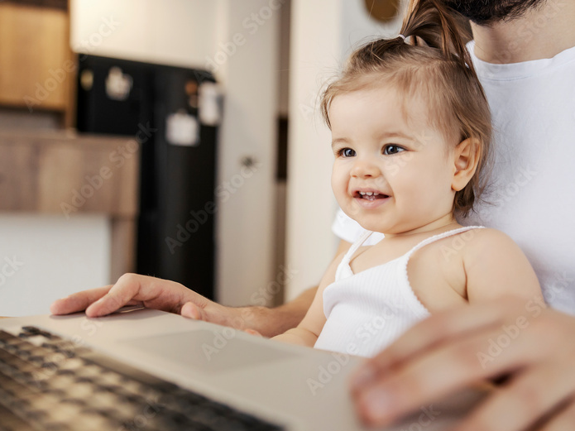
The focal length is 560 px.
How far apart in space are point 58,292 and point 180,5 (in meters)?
3.57

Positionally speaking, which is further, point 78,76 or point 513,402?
point 78,76

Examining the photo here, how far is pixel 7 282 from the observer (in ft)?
6.32

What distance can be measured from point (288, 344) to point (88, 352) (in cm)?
19

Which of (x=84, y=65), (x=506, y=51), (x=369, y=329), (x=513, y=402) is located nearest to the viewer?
(x=513, y=402)

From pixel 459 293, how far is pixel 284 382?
416mm

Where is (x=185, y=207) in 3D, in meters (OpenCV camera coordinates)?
(-0.80, -0.07, 4.42)

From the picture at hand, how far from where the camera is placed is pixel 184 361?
49 centimetres

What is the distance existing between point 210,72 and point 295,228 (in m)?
1.69

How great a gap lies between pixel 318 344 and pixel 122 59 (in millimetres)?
4063

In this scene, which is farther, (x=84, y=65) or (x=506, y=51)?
(x=84, y=65)

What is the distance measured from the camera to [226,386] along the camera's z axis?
41cm

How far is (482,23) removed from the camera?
100 cm

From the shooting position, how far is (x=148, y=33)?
4779mm

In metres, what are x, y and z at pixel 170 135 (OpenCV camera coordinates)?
(-0.90, -0.62, 4.30)

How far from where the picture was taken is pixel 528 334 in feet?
1.27

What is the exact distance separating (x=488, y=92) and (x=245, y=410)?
0.82 meters

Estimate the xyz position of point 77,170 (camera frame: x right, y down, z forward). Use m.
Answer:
(-0.83, -0.18, 2.21)

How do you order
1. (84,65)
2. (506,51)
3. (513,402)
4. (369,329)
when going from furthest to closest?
(84,65) → (506,51) → (369,329) → (513,402)

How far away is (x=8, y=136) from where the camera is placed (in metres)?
2.03

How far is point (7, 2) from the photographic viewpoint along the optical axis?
14.0 ft

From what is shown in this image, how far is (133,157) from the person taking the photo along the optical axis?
2347 millimetres

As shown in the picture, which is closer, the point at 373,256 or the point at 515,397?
the point at 515,397
